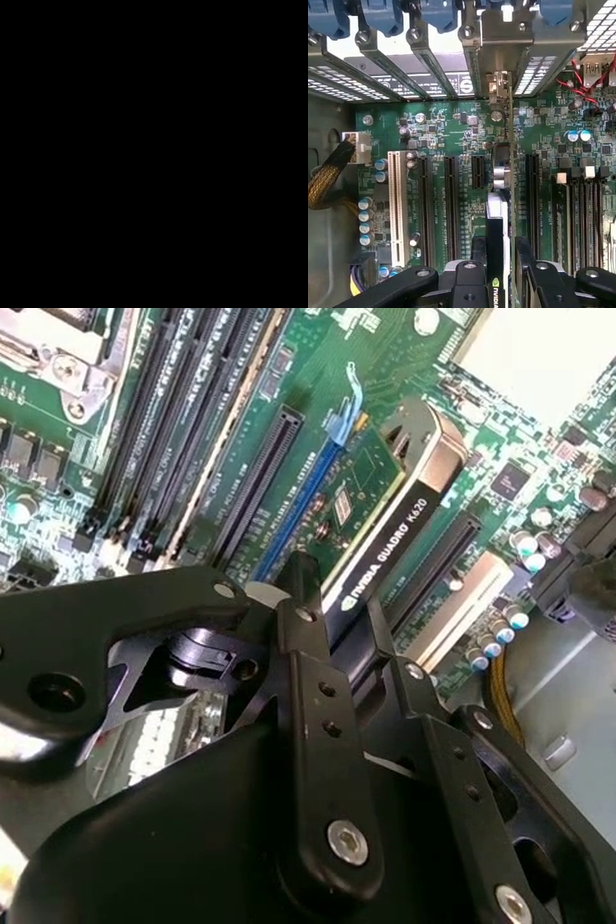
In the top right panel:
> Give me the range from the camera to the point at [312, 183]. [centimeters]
Approx. 16.0 cm.
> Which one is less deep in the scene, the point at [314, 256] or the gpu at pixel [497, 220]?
The gpu at pixel [497, 220].
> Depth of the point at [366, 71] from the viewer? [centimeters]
Approx. 14.5 cm.
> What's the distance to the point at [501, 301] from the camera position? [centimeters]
Approx. 15.2 cm.
